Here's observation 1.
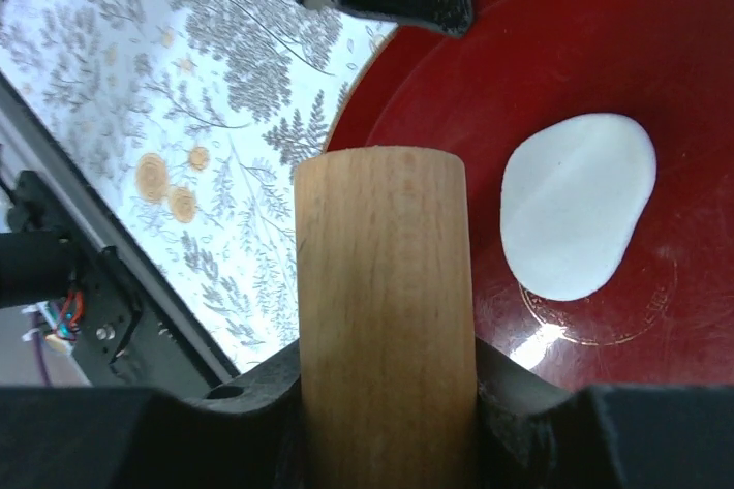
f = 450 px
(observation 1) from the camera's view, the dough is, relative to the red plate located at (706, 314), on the left.
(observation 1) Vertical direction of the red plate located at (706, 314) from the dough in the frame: down
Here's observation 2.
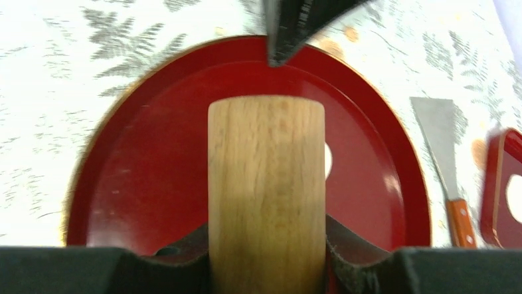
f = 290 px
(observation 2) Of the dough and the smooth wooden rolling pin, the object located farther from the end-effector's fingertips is the dough.
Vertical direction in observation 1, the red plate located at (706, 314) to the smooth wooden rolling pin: up.
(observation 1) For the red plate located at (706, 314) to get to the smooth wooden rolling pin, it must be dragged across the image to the left.
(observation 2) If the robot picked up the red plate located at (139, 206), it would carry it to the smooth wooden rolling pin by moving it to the right in the frame.
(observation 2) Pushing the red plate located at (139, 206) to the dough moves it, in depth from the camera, farther
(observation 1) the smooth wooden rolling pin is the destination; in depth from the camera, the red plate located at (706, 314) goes closer
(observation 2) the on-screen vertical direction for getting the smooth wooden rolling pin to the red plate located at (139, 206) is down
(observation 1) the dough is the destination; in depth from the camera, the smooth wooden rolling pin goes farther
